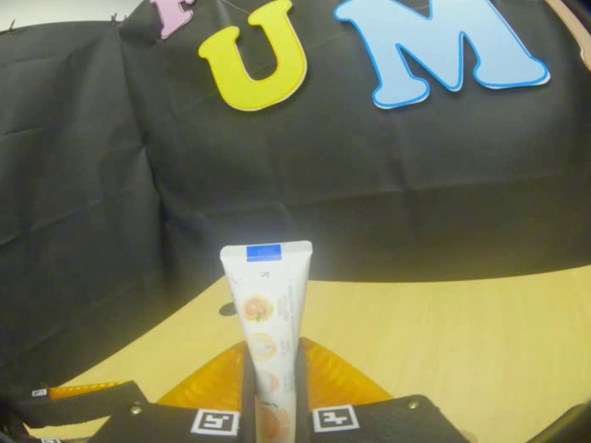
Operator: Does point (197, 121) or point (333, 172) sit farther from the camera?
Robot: point (197, 121)
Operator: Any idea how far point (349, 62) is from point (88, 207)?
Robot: 91.4 cm
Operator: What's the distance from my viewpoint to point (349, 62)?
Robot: 45.7 cm
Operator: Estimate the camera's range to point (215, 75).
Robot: 63.3 cm
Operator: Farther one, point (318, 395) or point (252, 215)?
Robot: point (252, 215)
